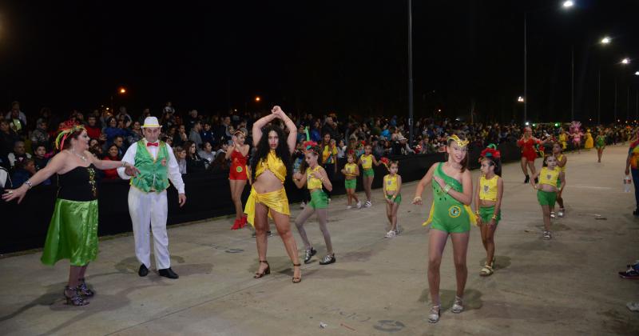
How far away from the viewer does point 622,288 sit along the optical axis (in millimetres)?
5844

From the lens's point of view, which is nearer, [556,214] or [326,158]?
[556,214]

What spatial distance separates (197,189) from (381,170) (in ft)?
25.1

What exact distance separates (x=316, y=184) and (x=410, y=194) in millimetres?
7981

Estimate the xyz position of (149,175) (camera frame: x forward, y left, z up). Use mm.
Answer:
(6371, 2180, -97)

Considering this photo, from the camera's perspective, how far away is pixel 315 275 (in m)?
6.54

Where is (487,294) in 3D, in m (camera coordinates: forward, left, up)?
(5.69, -1.93, -1.44)

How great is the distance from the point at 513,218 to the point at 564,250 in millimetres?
2845

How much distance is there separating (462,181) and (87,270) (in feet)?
17.2

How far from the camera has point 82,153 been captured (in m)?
5.67

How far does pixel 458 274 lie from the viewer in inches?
197

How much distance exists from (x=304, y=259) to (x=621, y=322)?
13.2 ft

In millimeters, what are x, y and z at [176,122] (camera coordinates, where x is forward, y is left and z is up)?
(15297, 4396, 1391)

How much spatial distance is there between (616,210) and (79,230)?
1108 centimetres

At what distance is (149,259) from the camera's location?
6.83 metres

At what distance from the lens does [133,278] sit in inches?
259

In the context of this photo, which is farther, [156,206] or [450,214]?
[156,206]

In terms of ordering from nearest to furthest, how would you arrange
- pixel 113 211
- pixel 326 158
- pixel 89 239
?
pixel 89 239, pixel 113 211, pixel 326 158

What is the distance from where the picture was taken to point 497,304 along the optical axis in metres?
5.34

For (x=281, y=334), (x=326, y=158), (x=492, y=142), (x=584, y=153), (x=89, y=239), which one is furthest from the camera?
(x=584, y=153)

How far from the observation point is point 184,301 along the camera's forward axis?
5.61 metres

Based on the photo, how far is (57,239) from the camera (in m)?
5.44

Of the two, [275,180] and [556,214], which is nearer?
[275,180]
